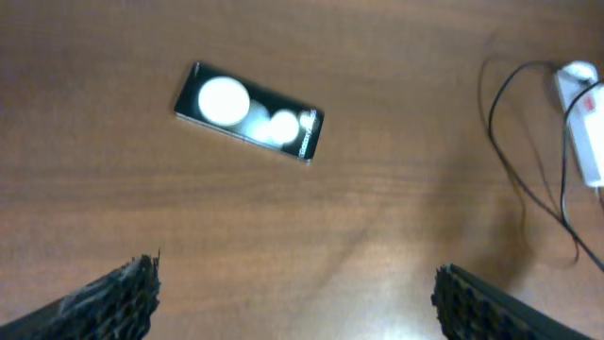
Query: I need the actual distance from the spot at (351,61) to the spot at (198,136), not the on-screen one. Measure in cm.
Result: 22.8 centimetres
Query: Determine the distance from the spot at (118,156) to the spot at (474,260). Measure in cm.
Result: 44.4 centimetres
Query: The spot at (125,291) and the spot at (453,168): distance? Measure in cm.
Result: 43.1 centimetres
Query: Estimate the camera's range to the spot at (474,260). Measure in cm.
Result: 40.0 centimetres
